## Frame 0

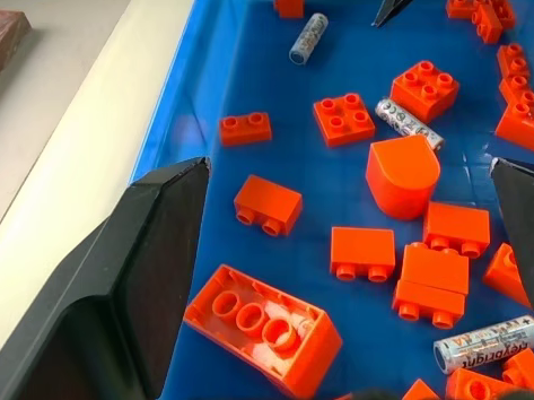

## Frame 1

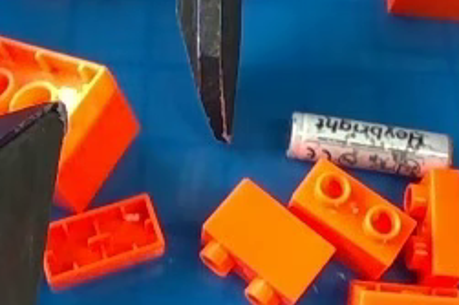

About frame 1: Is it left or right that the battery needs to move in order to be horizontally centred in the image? left
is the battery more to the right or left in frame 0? right
